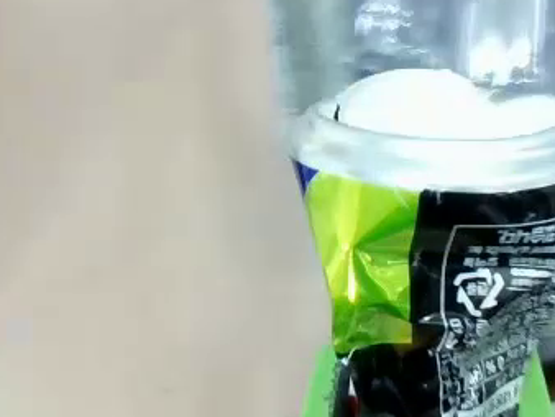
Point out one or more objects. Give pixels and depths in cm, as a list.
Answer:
- can [447, 263]: 8.9 cm

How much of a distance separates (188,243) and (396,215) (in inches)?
12.88

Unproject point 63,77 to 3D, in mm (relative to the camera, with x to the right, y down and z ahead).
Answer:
(-174, -105, 455)

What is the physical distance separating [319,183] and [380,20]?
255 mm

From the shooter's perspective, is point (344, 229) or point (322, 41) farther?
point (322, 41)

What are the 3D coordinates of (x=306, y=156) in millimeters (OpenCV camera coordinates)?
(5, -8, 96)

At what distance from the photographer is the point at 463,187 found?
0.264ft

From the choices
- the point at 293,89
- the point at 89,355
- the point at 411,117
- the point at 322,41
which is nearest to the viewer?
the point at 411,117

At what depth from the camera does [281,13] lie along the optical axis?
0.285m

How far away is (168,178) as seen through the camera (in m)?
0.413

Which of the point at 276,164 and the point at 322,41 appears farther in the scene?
the point at 276,164

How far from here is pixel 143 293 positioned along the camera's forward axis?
0.413 m

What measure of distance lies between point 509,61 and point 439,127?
0.898 ft

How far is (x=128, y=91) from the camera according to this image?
0.430 meters

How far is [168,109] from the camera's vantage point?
417 millimetres

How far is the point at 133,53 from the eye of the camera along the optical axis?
1.417 ft

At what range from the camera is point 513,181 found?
80mm

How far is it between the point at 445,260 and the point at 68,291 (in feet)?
1.310
